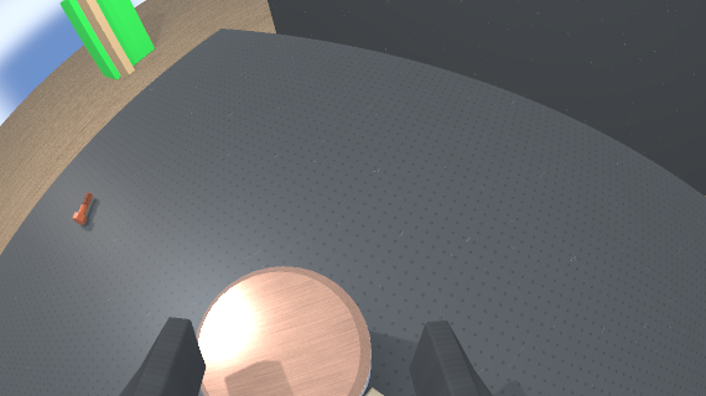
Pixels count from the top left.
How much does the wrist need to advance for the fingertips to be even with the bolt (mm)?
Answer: 211 millimeters
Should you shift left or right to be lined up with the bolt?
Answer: Left
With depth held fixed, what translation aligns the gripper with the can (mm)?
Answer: Left by 9 millimeters, then down by 16 millimeters
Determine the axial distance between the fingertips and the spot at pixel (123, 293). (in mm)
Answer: 134 millimeters
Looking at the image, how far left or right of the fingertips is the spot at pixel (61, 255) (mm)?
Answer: Left by 300 millimeters
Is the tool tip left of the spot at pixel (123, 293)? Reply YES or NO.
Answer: NO
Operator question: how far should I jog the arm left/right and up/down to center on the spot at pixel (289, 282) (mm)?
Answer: Left by 8 millimeters, then up by 0 millimeters
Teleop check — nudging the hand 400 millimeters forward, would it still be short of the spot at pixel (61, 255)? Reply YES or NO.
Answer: NO
